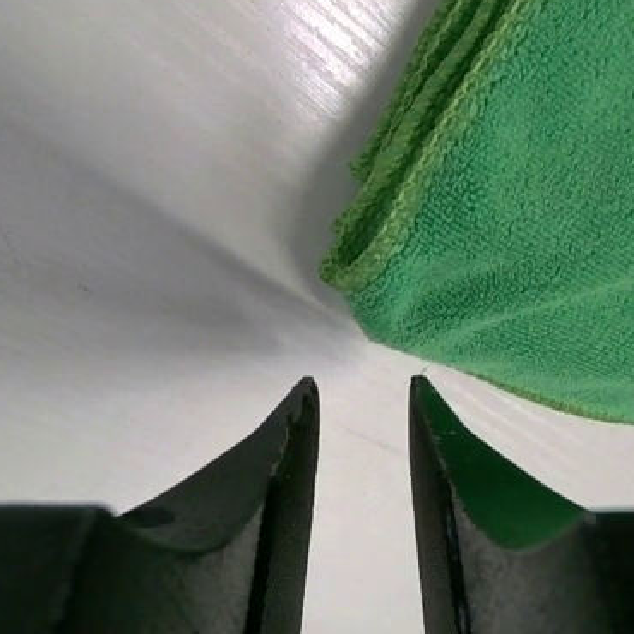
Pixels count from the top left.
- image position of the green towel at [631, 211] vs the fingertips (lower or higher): higher
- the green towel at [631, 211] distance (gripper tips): 7.1 cm
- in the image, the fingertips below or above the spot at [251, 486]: above
